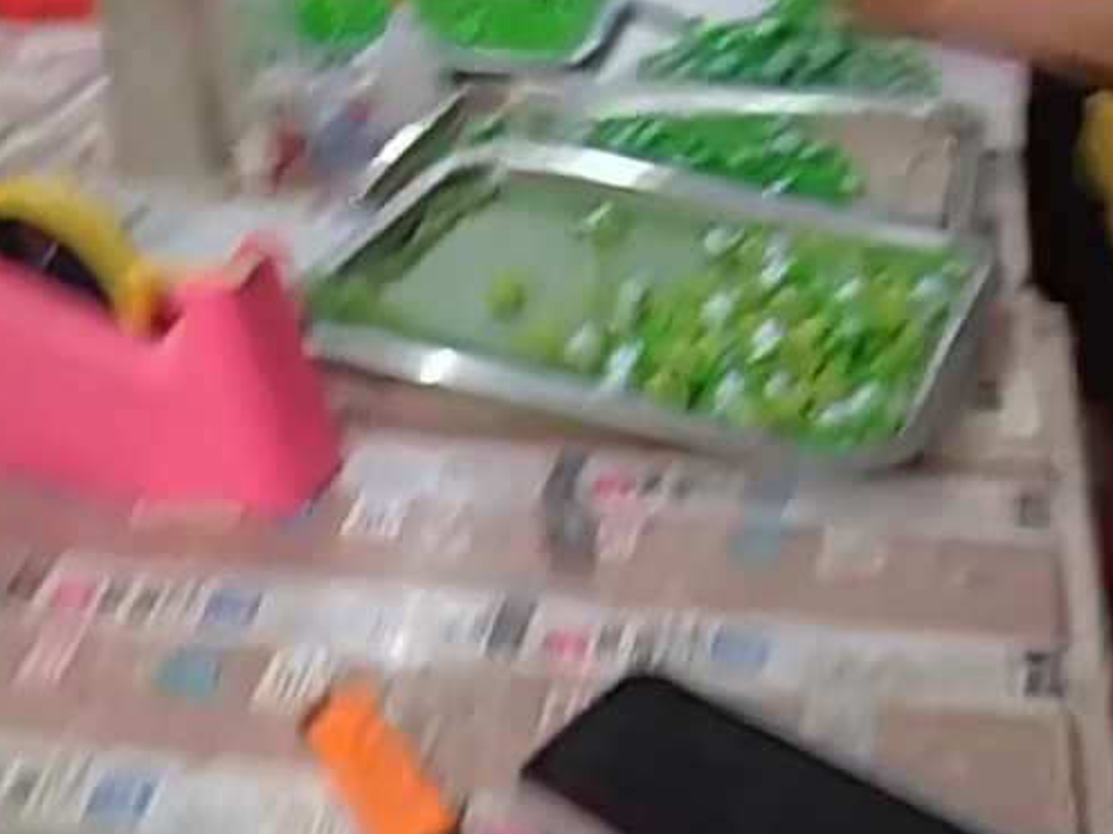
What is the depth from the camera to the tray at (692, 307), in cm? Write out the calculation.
Opposite edges: (353, 242), (968, 384)
True size across the line of sight ≈ 30.1 cm
Apparent size = √((968 - 353)² + (384 - 242)²) = 631 px
Focal length ≈ 1610 px
Distance = focal length · true size / apparent size = 1610 · 30.1 / 631 = 76.8 cm
